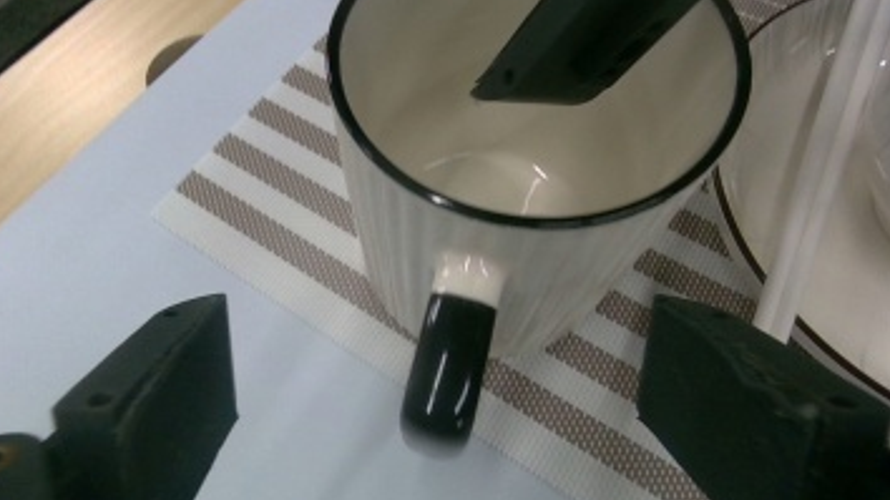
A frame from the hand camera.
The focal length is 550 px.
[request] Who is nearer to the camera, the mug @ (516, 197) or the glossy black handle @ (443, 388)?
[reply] The glossy black handle
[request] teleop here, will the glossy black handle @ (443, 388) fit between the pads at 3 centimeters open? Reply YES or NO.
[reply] YES
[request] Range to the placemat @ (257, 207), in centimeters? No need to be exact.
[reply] About 22 centimeters
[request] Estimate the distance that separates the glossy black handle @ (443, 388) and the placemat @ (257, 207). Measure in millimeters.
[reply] About 139 millimeters
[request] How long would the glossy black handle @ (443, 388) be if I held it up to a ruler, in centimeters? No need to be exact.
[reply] About 3 centimeters
